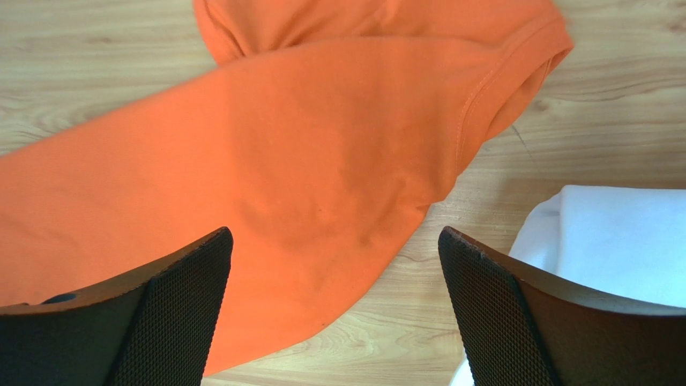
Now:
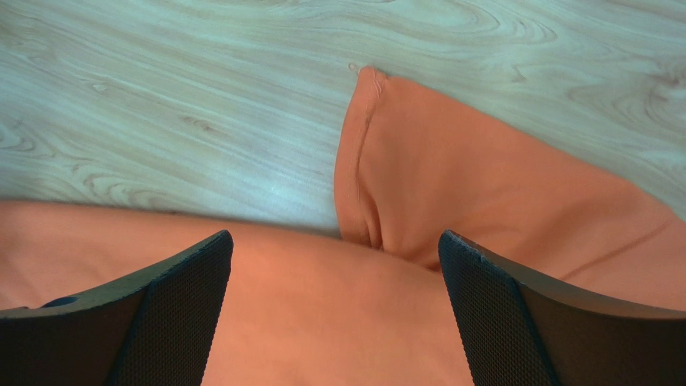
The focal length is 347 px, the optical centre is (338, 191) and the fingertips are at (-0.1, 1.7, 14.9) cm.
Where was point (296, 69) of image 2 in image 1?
out of view
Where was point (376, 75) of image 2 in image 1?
out of view
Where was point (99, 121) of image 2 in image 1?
[31, 71]
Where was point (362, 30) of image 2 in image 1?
out of view
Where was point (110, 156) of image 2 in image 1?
[47, 95]
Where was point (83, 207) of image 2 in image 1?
[40, 145]
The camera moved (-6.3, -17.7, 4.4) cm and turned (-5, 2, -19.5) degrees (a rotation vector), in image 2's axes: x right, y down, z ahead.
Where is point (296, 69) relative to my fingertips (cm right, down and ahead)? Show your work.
Same point in image 1: out of view, so can't triangulate
Estimated depth ≈ 21.9 cm
Right of the camera = (x - centre x) * depth / focal length = (296 - 338) * 21.9 / 347 = -2.7 cm
Down from the camera = (y - centre y) * depth / focal length = (69 - 191) * 21.9 / 347 = -7.7 cm
From the fingertips = (right, down, depth) - fingertips = (-2.7, -7.7, 21.9) - (-0.1, 1.7, 14.9) = (-2.6, -9.4, 7.0) cm
If I closed now, would that point be between the fingertips? no
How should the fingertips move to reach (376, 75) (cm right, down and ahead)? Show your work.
Same point in image 1: out of view, so can't triangulate
Estimated depth ≈ 21.0 cm
Right of the camera = (x - centre x) * depth / focal length = (376 - 338) * 21.0 / 347 = 2.3 cm
Down from the camera = (y - centre y) * depth / focal length = (75 - 191) * 21.0 / 347 = -7.0 cm
From the fingertips = (right, down, depth) - fingertips = (2.3, -7.0, 21.0) - (-0.1, 1.7, 14.9) = (2.4, -8.7, 6.1) cm
If I closed now, would that point be between the fingertips? no
